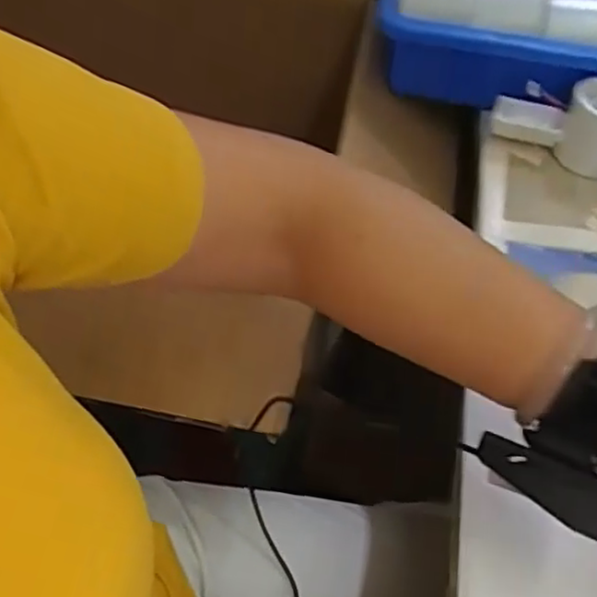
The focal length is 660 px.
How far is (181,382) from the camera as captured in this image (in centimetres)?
46.4

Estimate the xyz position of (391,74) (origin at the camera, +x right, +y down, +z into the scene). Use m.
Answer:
(0.084, -0.200, 0.608)

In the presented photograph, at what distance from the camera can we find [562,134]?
55.7 cm

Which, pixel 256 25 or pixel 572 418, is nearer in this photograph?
pixel 572 418

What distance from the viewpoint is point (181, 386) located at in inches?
18.35

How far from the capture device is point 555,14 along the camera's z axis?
0.56 m

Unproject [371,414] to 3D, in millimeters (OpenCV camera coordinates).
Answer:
(97, 154, 866)

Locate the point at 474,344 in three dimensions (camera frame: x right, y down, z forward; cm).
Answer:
(8.5, 2.2, 31.7)

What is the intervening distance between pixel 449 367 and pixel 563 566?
0.14 meters

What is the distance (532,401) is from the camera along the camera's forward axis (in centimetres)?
32.3

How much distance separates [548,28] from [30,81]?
1.561 ft

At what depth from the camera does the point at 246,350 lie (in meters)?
0.44

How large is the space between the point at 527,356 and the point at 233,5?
55.4 cm

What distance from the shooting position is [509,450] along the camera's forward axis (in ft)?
1.06

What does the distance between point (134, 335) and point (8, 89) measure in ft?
0.80

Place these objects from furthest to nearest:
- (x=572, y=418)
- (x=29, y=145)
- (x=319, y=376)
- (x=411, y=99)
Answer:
(x=319, y=376), (x=411, y=99), (x=572, y=418), (x=29, y=145)

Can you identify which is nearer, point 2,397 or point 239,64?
point 2,397

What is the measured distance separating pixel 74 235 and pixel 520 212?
385mm

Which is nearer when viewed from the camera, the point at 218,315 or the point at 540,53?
the point at 218,315

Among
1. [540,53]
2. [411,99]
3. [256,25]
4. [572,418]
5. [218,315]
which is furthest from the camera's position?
[256,25]

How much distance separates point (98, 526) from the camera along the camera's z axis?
26.3 centimetres

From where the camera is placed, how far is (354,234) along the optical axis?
1.048ft

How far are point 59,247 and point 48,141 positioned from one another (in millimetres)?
42
